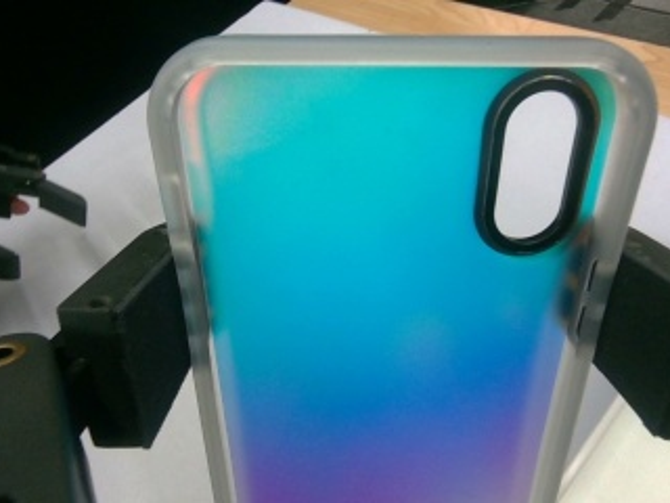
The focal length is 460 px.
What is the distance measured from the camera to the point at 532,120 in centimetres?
36.1

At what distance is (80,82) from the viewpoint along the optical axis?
100.9cm

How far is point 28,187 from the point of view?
1.145 ft

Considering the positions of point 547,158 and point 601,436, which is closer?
point 601,436

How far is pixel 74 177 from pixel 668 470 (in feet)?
1.866

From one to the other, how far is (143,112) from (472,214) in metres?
0.548

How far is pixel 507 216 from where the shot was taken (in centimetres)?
31.8

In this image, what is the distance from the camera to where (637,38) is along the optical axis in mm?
1304

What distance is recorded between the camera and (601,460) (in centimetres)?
22.0

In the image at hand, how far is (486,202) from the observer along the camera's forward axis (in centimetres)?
8.0

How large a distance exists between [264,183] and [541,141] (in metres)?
0.324

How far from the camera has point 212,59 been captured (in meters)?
0.074

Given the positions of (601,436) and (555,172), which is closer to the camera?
(601,436)

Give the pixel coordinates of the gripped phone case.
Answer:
[400, 283]

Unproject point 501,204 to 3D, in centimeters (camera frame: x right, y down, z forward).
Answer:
(12.1, -3.4, 32.6)

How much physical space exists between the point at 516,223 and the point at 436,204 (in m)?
0.257

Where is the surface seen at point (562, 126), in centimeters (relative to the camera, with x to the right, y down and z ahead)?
(17.8, -9.8, 34.9)

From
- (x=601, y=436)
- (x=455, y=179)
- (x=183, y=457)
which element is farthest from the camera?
(x=183, y=457)
